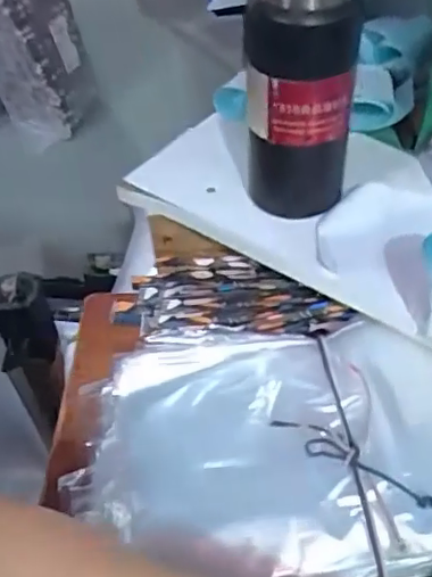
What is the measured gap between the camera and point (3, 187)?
1682 millimetres

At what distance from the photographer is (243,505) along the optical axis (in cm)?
43.1

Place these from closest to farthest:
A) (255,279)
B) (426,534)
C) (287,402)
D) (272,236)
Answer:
(426,534), (287,402), (272,236), (255,279)

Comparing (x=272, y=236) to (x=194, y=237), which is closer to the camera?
(x=272, y=236)

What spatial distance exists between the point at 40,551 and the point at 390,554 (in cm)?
22.6

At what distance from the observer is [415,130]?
59.1 centimetres

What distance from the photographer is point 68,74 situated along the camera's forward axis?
170.1 centimetres

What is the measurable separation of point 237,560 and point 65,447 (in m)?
0.204

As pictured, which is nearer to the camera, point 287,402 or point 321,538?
point 321,538

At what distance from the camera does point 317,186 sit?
532 mm

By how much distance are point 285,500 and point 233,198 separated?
0.262m

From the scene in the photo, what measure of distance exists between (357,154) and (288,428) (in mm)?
285

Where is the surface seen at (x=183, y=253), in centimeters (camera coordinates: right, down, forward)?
(-3.0, -3.3, 61.4)

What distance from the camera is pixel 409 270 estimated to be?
51.7 centimetres

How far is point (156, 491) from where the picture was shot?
449 millimetres

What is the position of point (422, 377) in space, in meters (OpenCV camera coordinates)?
(0.172, 0.074, 0.522)

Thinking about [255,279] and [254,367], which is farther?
[255,279]

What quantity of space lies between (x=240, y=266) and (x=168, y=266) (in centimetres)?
6.9

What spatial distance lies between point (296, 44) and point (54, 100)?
137.7 cm

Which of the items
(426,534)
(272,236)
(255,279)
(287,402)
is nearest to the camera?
(426,534)

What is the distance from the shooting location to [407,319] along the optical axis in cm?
46.2

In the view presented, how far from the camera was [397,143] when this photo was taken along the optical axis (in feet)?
2.020

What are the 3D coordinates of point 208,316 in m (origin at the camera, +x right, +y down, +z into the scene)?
(-0.006, 0.026, 0.578)
